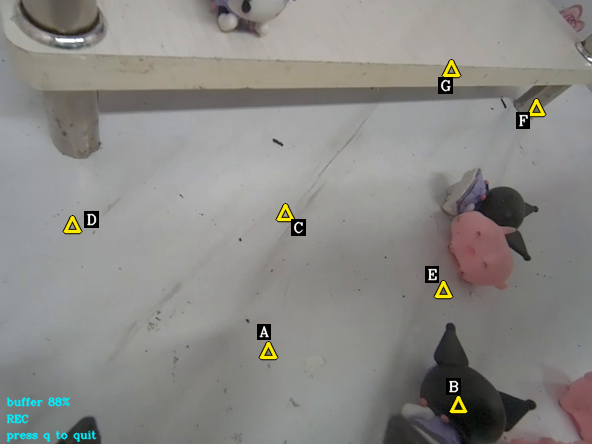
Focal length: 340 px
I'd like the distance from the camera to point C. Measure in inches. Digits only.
8.4
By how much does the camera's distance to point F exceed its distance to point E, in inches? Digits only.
7.1
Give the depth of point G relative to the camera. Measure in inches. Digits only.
9.9
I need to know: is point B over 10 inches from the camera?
Nope.
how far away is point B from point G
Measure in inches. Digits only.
7.6
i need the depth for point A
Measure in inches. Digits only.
6.6
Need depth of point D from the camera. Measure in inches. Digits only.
5.9
